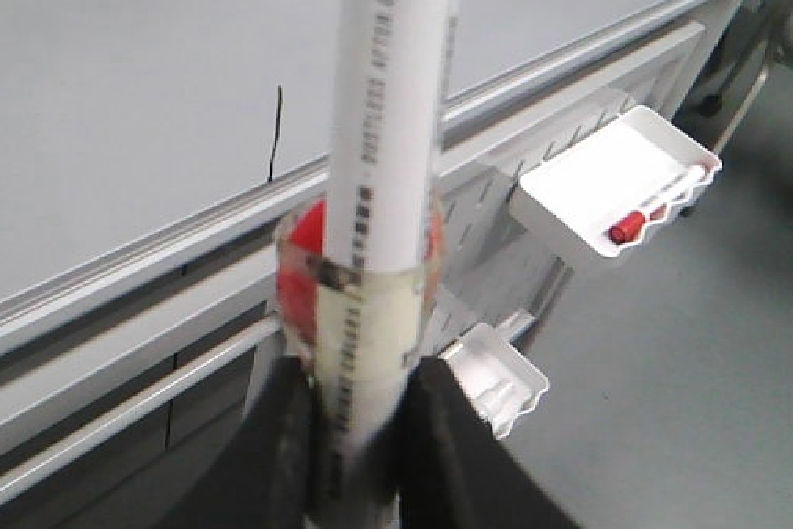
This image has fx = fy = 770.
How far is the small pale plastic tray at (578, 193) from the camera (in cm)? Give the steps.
Real span ≈ 9.2 cm
Edges: (580, 143), (653, 233)
Apparent span = sqrt((653 - 580)^2 + (233 - 143)^2) = 116 px
Depth = focal length * real span / apparent span = 770 * 9.2 / 116 = 61.1 cm
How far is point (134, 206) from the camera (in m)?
0.253
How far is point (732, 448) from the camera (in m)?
1.355
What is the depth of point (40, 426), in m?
0.287
